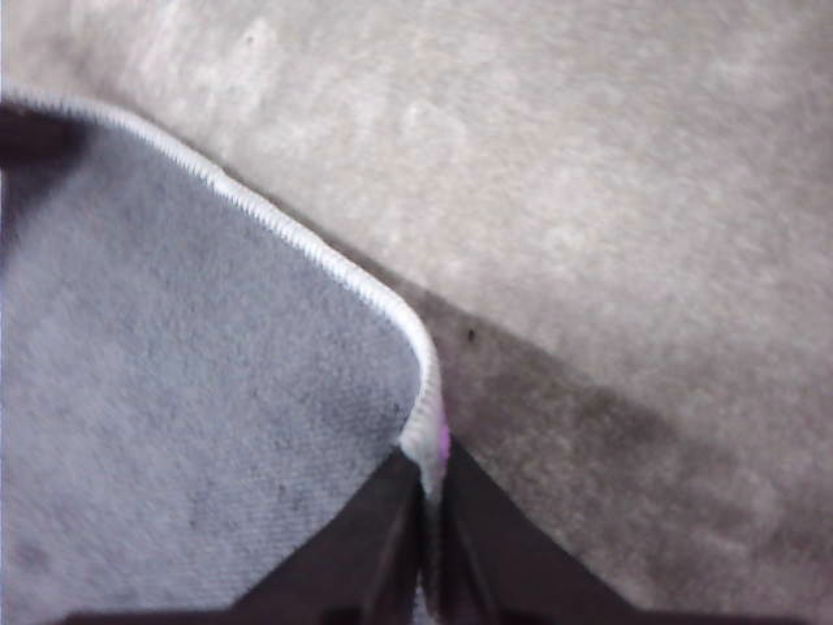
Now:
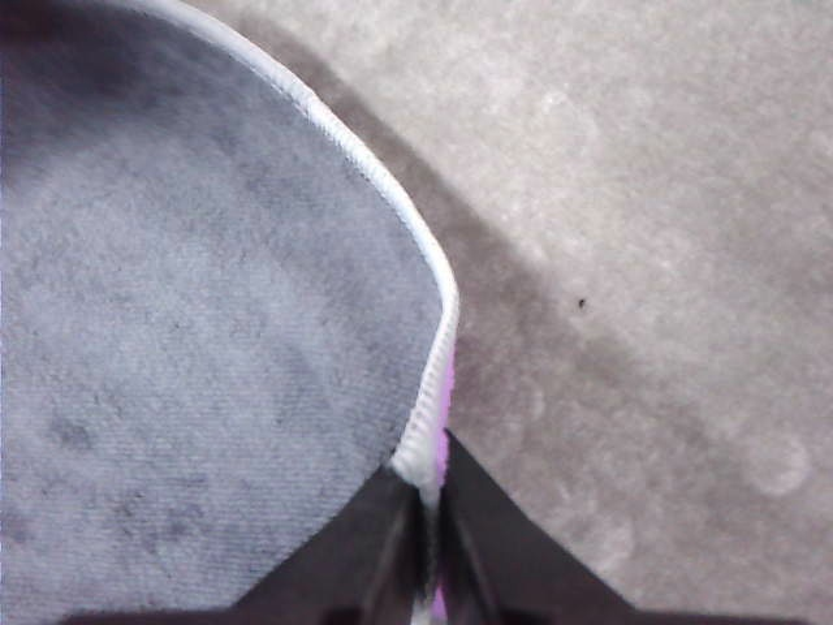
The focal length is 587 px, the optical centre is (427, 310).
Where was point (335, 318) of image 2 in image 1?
[237, 398]
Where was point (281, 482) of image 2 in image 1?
[205, 590]
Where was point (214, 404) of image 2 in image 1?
[142, 510]
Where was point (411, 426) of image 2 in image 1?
moved
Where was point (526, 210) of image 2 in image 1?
[406, 238]
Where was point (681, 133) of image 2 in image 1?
[555, 108]
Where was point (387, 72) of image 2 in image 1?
[262, 126]
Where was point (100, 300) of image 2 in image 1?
[49, 416]
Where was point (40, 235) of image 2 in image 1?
[3, 361]
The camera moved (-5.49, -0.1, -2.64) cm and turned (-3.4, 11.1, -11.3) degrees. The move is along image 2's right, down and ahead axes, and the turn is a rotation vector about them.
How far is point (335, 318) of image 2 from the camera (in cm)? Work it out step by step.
Same point in image 1: (237, 398)
Lens distortion: small
Corrected for the turn = (237, 398) rotated by (3.4, -11.1, 11.3) degrees = (92, 315)
Parallax in x = 92 - 335 = -243 px
Pixels from centre = 92 - 427 = -335 px
Depth = (focal length · move right - pixels from centre · move ahead) / parallax = (587 · (-5.49) - (-335) · (-2.64)) / (-243) = (-3222.63 - 884.4) / (-243) = -4107.03 / (-243) = 16.9 cm
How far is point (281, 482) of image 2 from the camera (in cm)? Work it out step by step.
Same point in image 1: (205, 590)
Lens distortion: small
Corrected for the turn = (205, 590) rotated by (3.4, -11.1, 11.3) degrees = (17, 512)
Parallax in x = 17 - 281 = -264 px
Pixels from centre = 17 - 427 = -410 px
Depth = (focal length · move right - pixels from centre · move ahead) / parallax = (587 · (-5.49) - (-410) · (-2.64)) / (-264) = (-3222.63 - 1082.4) / (-264) = -4305.03 / (-264) = 16.3 cm
